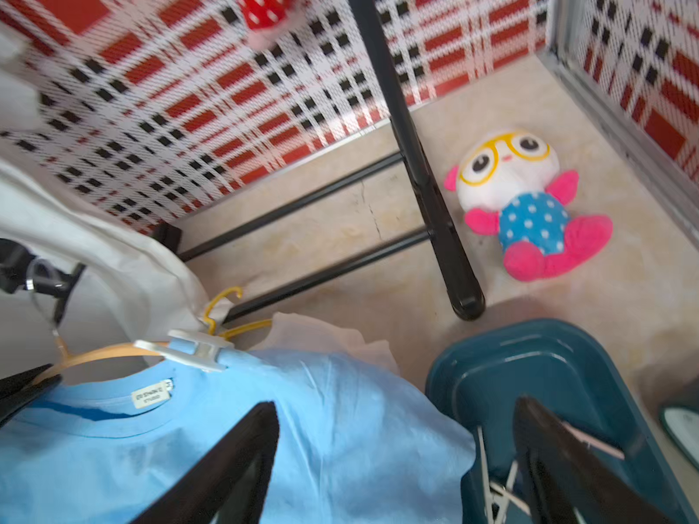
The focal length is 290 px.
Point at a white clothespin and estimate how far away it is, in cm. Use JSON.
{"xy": [210, 344], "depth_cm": 23.1}
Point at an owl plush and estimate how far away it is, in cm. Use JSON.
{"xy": [507, 182], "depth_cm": 34.4}
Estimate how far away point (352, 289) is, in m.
0.444
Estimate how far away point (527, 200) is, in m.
0.334
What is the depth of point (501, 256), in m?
0.387
